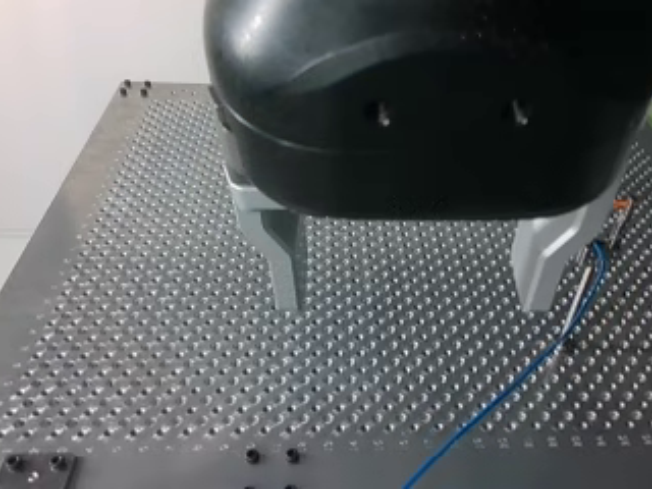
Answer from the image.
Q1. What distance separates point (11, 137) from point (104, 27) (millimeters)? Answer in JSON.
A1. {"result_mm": 407}

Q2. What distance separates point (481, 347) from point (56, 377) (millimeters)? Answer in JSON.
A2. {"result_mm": 371}

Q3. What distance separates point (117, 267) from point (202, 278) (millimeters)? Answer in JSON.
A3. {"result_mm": 89}

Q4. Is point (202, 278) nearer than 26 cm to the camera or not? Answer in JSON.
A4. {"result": false}

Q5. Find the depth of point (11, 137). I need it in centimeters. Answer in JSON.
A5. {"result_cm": 155.3}

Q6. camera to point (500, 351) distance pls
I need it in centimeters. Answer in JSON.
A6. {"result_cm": 55.9}

